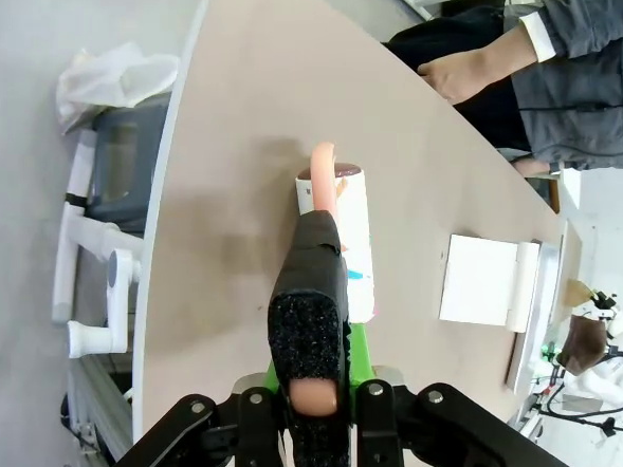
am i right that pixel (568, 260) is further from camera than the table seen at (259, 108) yes
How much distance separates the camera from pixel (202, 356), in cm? 21.2 cm
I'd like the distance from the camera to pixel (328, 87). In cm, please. 26.3 cm
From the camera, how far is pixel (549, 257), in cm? 92.0 cm
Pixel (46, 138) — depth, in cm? 75.0 cm
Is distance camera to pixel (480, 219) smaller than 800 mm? yes
